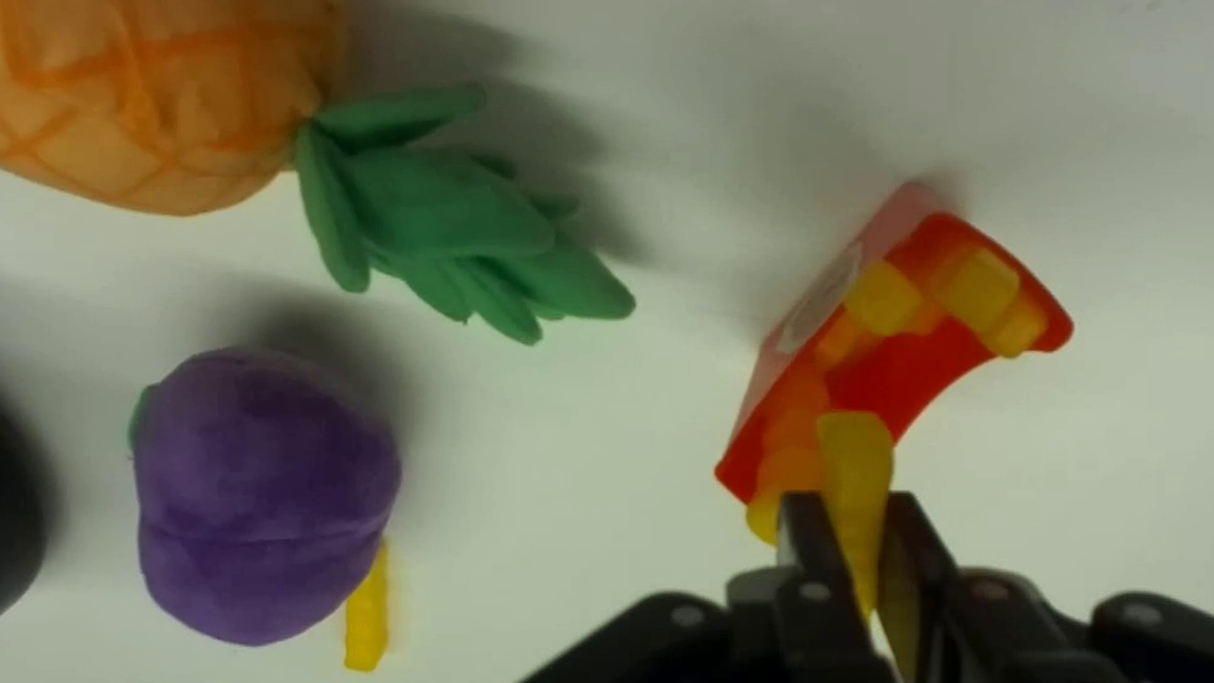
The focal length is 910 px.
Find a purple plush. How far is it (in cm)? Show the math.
Pixel: (263, 496)
Edge pixels: (250, 646), (274, 353)
Span in pixels = √((274 − 250)² + (646 − 353)²) = 294 px
Actual span ≈ 8.0 cm
Distance from the camera = focal length × actual span ÷ span in pixels = 910 × 8.0 ÷ 294 = 24.8 cm
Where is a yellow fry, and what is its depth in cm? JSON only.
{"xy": [856, 458], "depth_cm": 16.1}
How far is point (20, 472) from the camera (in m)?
0.292
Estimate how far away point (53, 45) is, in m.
0.158
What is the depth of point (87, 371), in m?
0.276
